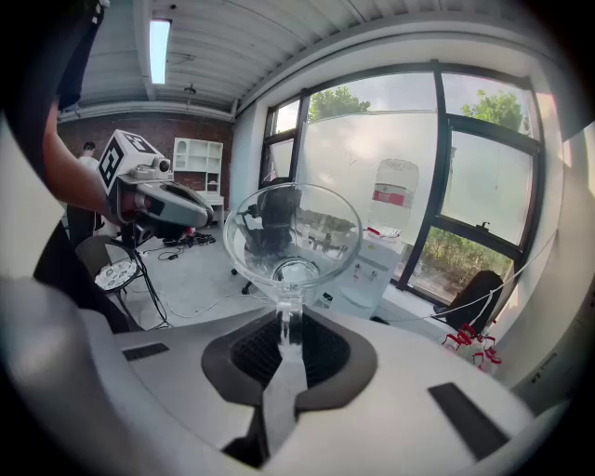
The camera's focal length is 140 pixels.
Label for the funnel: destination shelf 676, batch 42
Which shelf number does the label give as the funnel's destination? Shelf 676
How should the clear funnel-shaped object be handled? Gently, without squeezing hard
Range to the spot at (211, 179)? About 2.75 m.
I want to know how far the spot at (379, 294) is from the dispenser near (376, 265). About 0.19 m.
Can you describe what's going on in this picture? A gripper is holding a clear funnel-shaped object in a room with large windows. On the left, a person's arm is next to another device with a black-and-white marker on it. Chairs, cables and a white water dispenser can be seen behind.
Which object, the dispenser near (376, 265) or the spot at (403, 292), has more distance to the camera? The spot at (403, 292).
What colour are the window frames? The window frames are black.
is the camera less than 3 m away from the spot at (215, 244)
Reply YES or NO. YES.
